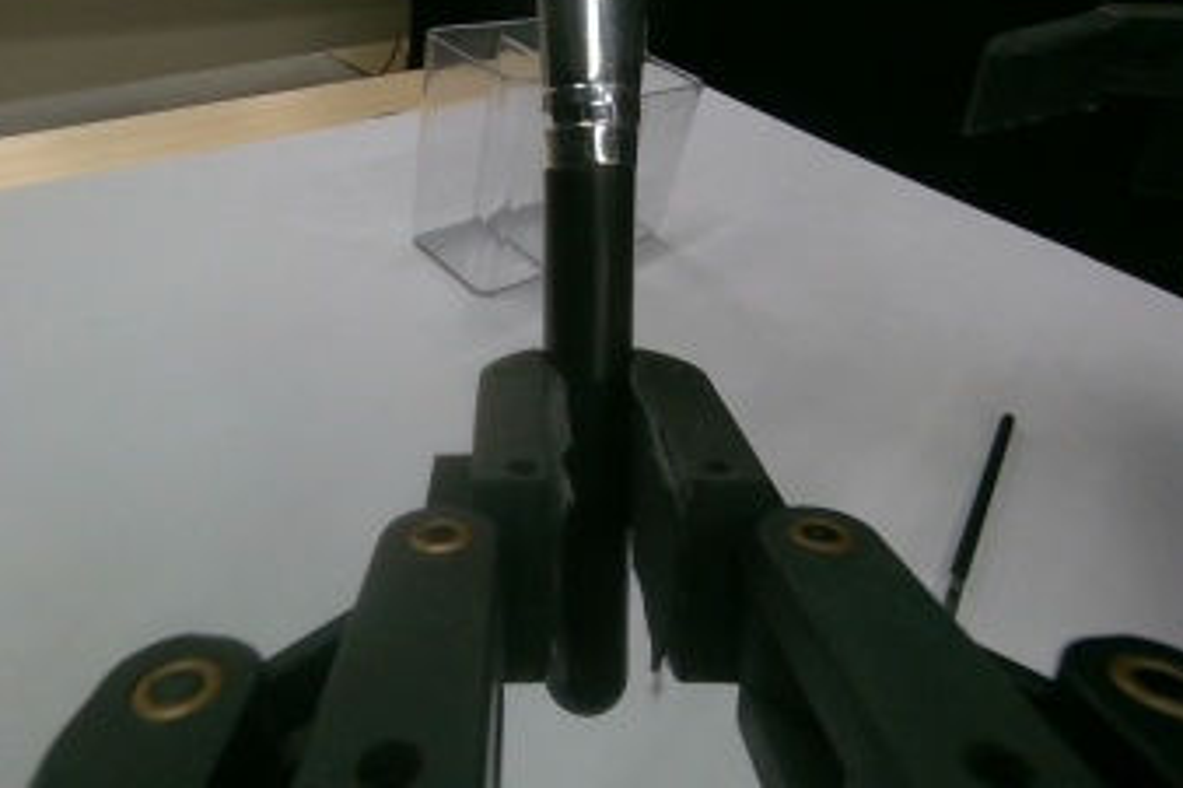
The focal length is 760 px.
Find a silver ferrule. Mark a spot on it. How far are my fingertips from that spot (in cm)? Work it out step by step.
Where the fingertips would meet: at (580, 419), depth: about 11.4 cm
Silver ferrule: at (589, 33), depth: about 8.0 cm
Forward = object depth - fingertip depth = 8.0 - 11.4 = -3.4 cm
Right of the fingertips: about -0.2 cm
Down from the fingertips: about -4.3 cm
Distance = sqrt(forward^2 + right^2 + down^2) = sqrt((-3.4)^2 + (-0.2)^2 + (-4.3)^2) = 5.5 cm
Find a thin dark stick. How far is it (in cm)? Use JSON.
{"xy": [1006, 422], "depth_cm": 33.1}
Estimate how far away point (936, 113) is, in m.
0.788
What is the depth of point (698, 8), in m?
0.937
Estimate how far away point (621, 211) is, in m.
0.084
